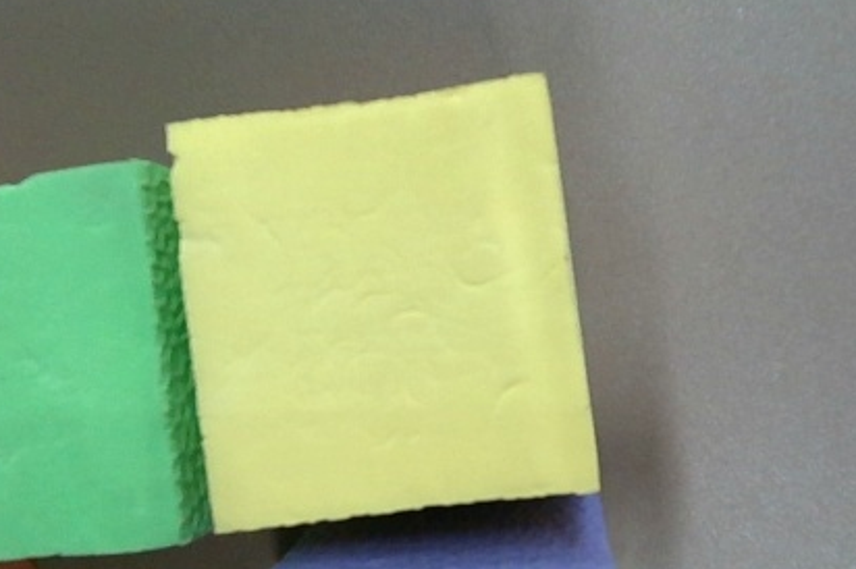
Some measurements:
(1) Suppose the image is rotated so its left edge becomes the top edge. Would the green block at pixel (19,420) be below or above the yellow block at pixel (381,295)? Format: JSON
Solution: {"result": "above"}
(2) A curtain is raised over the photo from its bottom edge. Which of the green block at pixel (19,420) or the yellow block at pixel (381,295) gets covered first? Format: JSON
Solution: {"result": "the green block"}
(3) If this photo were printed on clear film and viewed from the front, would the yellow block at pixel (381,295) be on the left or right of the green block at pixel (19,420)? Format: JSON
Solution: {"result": "right"}
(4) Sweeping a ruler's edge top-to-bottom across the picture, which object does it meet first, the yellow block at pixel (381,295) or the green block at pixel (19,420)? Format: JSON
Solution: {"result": "the yellow block"}
